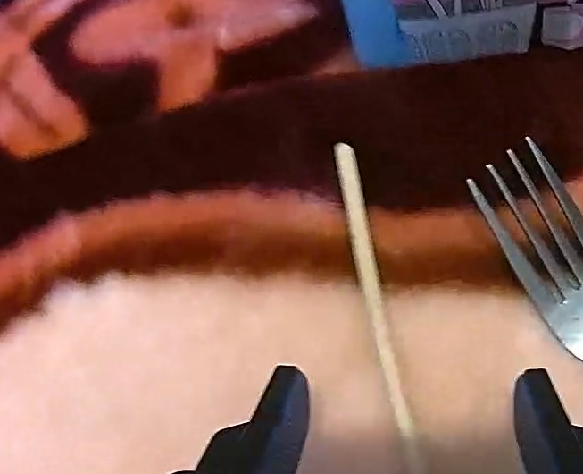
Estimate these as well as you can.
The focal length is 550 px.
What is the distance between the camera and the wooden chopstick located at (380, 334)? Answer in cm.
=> 13.8 cm from the camera.
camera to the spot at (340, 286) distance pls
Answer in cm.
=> It's 14.8 cm away.
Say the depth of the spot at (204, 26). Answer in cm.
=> I'd say 21.4 cm.
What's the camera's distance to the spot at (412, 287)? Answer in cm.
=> I'd say 14.2 cm.
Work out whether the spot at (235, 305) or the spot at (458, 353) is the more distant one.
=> The spot at (235, 305) is further.
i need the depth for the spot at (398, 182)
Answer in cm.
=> 15.5 cm, roughly.
